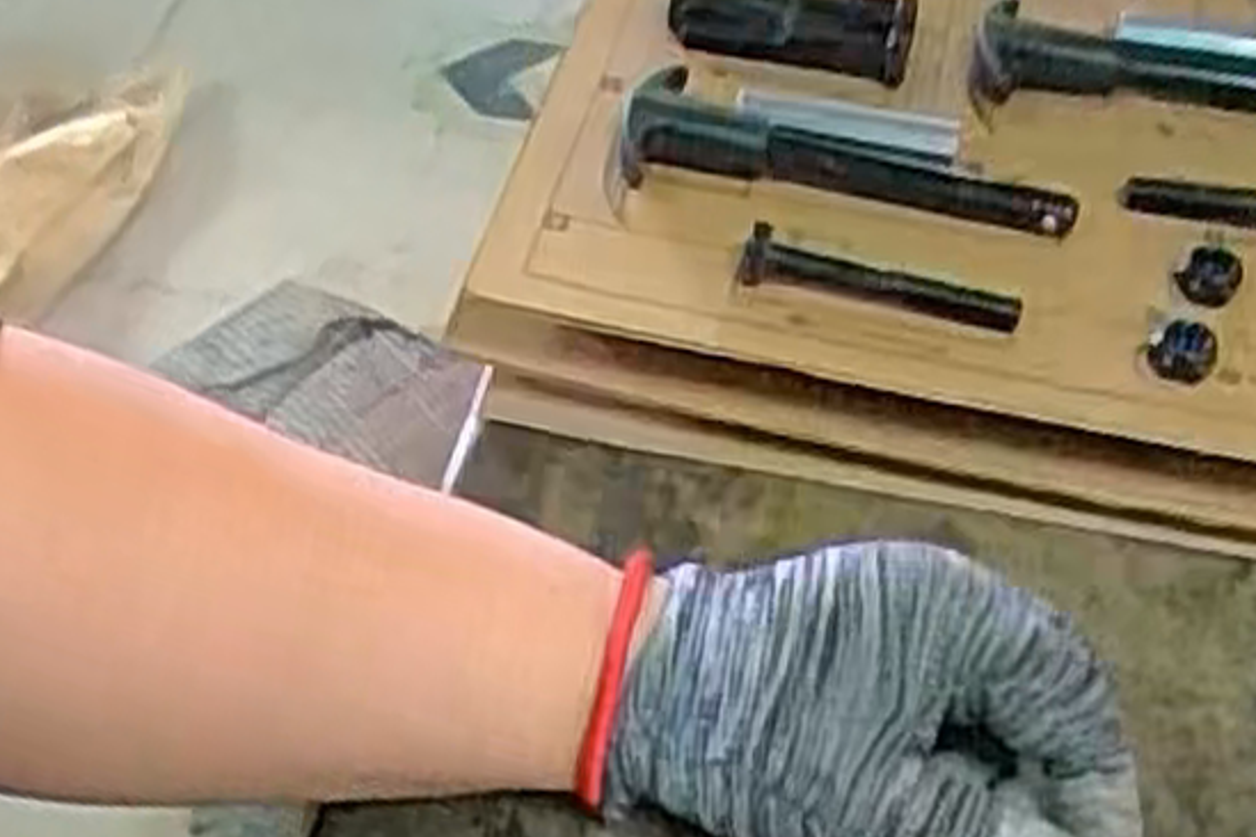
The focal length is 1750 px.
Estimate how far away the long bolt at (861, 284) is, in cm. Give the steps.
Opposite edges: (741, 252), (1021, 305)
True size ≈ 7.6 cm
Size in pixels = sqrt((1021 - 741)^2 + (305 - 252)^2) = 285 px
Depth = focal length * true size / size in pixels = 1750 * 7.6 / 285 = 46.7 cm
